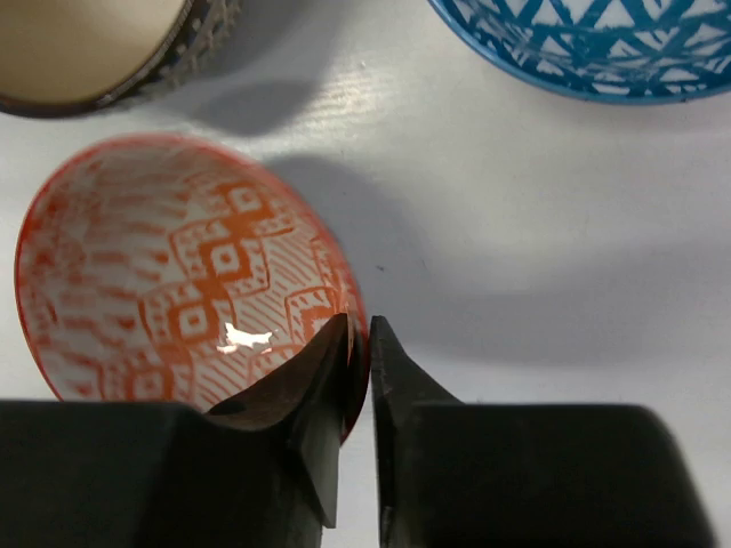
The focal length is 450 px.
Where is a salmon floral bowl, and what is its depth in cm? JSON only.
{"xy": [178, 273], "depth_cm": 17.4}
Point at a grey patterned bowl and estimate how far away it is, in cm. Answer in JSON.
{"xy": [74, 56], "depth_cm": 15.2}
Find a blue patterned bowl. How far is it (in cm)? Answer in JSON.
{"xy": [643, 51], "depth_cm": 11.6}
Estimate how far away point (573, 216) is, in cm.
15.7
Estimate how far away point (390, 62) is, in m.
0.154
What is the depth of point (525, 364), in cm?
17.5
